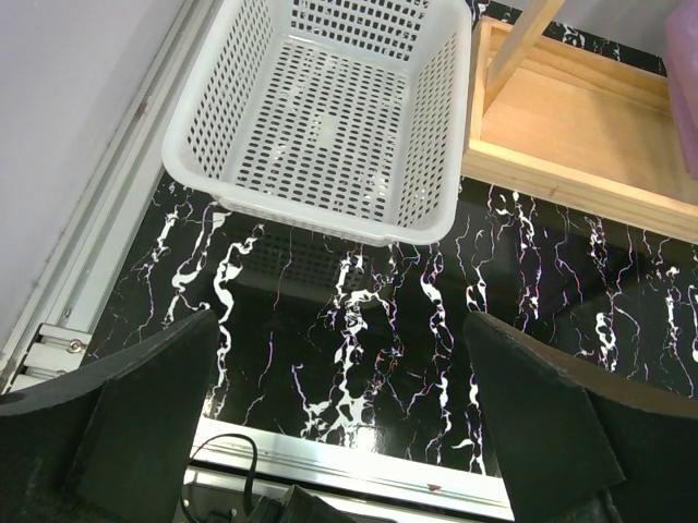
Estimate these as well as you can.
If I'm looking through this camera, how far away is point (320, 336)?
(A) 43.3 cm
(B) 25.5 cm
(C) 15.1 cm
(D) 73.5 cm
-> A
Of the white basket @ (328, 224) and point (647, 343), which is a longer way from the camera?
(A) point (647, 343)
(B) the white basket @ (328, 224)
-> A
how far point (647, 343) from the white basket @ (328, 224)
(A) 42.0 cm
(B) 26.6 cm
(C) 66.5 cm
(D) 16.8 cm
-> A
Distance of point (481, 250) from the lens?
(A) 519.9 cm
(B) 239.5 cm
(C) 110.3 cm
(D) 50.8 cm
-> D
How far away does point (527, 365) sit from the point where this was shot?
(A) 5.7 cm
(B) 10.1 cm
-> B
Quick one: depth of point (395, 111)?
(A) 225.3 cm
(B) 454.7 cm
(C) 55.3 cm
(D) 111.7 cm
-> C
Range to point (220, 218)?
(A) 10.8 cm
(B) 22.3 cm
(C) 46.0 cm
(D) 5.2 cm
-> C
